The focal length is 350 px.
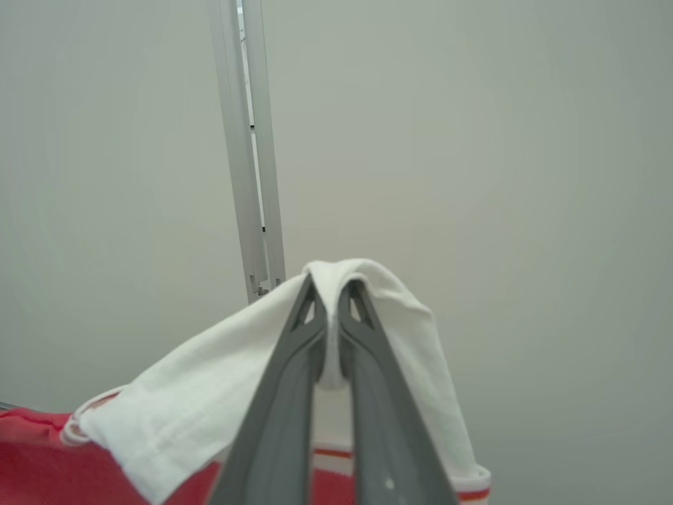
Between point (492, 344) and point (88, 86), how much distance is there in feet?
2.63

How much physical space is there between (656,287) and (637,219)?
98 mm

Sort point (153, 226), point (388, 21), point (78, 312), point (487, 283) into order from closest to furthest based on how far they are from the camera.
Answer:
1. point (388, 21)
2. point (487, 283)
3. point (153, 226)
4. point (78, 312)

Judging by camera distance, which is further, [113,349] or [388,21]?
[113,349]

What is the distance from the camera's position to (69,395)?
824 millimetres

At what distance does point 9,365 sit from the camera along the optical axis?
2.788ft

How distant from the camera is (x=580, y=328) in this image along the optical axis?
494 millimetres

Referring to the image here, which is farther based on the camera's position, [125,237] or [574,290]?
[125,237]

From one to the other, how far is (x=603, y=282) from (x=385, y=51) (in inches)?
16.75

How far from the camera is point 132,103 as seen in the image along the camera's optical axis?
56.2 centimetres

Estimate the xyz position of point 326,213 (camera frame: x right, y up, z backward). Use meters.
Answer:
(-0.017, 0.060, -0.536)

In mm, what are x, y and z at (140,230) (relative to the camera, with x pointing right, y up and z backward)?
(-374, 42, -634)

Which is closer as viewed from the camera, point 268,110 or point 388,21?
point 388,21

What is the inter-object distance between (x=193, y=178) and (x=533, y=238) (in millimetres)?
534

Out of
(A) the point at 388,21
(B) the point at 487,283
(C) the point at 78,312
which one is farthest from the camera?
(C) the point at 78,312

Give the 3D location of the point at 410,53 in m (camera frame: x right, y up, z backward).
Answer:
(0.096, 0.259, -0.447)

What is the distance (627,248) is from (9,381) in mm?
1388

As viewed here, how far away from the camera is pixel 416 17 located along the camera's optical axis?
43.3cm

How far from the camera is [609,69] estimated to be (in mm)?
403

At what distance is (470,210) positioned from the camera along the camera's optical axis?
48.4cm

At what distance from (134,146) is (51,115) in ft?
0.65

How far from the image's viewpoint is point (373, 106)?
1.562ft

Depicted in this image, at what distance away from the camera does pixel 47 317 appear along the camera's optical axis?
2.519 ft
